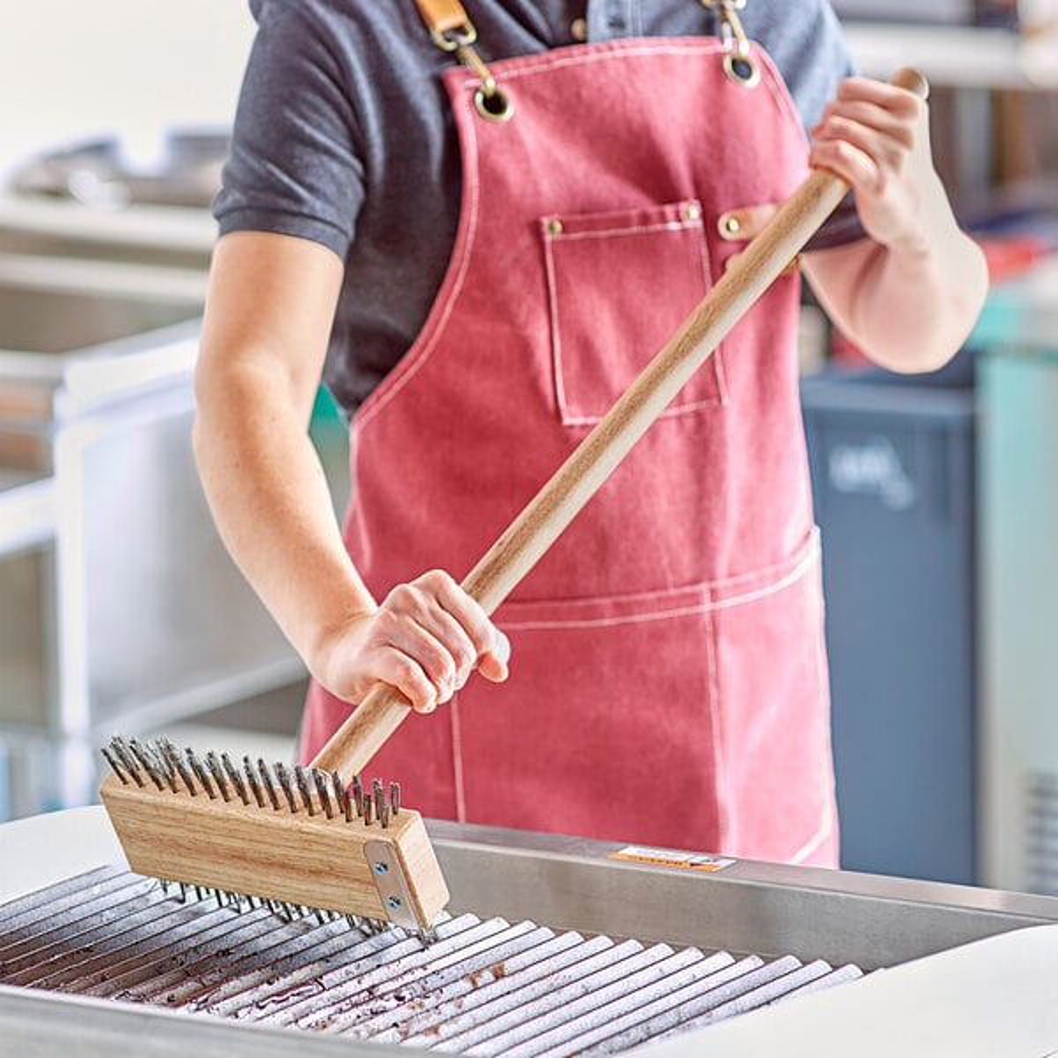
How far off is the wooden brush head from whoever took this picture? (Unit: centimeters)
Answer: 211 centimeters.
How far does the gray trash bin lie from the point of view of this shot? (Unit: centimeters)
Answer: 400 centimeters.
Estimate the camera's range to the long wooden handle @ (x=614, y=434). (Unit: centimeters)
Answer: 228 centimeters.
Who's closer to the camera, the red apron or the grill brush?
Answer: The grill brush.
Can you tell me whether the point at (x=422, y=217) or the point at (x=46, y=256) is closer to the camera?
Answer: The point at (x=422, y=217).
Which one is deeper in the image, the point at (x=173, y=538) or the point at (x=290, y=23)?
Answer: The point at (x=173, y=538).
